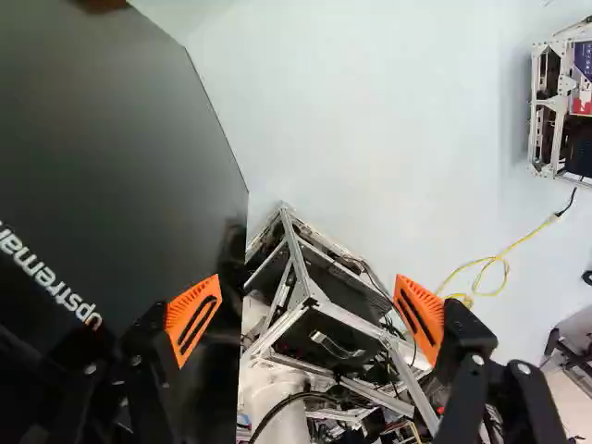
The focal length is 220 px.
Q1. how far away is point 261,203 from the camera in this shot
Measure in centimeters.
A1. approximately 87.9 centimeters

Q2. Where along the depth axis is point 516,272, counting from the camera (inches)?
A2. approximately 57.5 inches

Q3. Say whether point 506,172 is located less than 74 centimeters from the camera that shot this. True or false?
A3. false

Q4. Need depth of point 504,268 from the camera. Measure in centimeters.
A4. approximately 141.2 centimeters

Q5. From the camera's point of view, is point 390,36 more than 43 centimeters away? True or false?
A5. true

